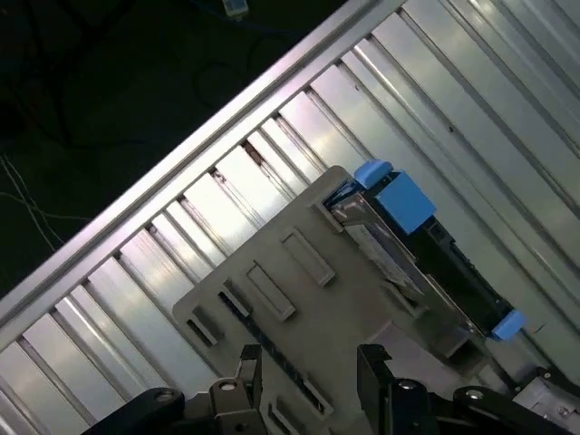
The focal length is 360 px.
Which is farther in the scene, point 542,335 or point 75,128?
point 75,128

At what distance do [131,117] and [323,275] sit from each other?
1.07 metres

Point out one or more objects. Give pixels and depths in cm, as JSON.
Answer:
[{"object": "fixture", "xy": [273, 300], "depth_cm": 32.2}, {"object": "disk", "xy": [408, 263], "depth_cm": 19.8}]

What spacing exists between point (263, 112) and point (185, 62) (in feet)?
3.20

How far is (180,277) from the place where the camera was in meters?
0.34

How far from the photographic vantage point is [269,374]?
325 millimetres

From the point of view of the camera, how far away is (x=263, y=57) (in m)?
1.17

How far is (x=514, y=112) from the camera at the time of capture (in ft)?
1.13

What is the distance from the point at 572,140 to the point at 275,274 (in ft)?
1.03

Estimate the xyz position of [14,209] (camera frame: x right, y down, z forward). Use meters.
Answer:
(-0.895, -0.038, 1.163)

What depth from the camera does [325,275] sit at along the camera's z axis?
0.32 m

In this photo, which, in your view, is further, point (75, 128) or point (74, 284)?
point (75, 128)

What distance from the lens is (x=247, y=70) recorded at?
1169 millimetres

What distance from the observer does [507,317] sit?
7.01 inches

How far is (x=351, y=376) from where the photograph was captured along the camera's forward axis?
32.9 centimetres

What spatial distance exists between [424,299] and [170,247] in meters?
0.23

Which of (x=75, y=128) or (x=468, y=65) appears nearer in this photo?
(x=468, y=65)

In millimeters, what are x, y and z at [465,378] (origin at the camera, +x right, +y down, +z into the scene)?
(146, 129, 293)
